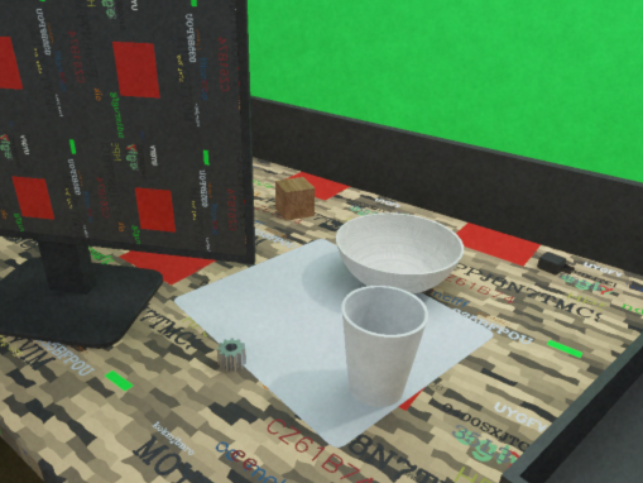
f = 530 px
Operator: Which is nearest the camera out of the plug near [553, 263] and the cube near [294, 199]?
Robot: The plug.
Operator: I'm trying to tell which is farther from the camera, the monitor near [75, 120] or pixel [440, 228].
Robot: Pixel [440, 228].
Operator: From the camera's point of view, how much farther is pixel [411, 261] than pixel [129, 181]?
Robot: Approx. 21 centimetres.
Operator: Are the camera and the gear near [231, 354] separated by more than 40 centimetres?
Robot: Yes.
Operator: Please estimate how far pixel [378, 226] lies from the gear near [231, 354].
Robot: Approx. 34 centimetres.
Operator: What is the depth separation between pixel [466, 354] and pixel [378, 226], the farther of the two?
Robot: Approx. 18 centimetres.
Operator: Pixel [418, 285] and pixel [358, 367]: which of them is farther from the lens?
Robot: Pixel [418, 285].
